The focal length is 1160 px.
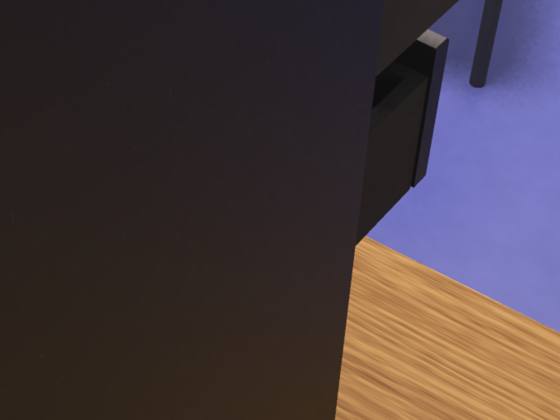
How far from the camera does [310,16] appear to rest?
0.365 meters

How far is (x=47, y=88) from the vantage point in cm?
27.2

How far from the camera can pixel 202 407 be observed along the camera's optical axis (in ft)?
1.458

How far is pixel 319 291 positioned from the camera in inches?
19.35

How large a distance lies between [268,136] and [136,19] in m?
0.101

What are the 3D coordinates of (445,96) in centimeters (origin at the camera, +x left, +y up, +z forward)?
(-27.9, 19.2, 194.4)

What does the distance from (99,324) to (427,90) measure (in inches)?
10.17

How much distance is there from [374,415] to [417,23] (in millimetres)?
356

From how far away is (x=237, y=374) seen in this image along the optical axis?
459mm

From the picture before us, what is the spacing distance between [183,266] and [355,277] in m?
0.501

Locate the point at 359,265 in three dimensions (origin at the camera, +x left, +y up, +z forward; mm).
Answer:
(-60, -42, 875)

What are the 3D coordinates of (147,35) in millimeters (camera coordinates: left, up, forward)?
(34, 45, 296)

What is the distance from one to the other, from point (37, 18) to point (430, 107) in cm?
33.3

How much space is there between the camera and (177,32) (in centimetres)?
30.7

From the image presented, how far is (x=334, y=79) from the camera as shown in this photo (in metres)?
0.403

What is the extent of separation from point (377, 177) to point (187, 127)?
9.15 inches

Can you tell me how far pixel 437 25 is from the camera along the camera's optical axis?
2076mm

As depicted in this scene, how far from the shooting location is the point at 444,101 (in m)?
1.936
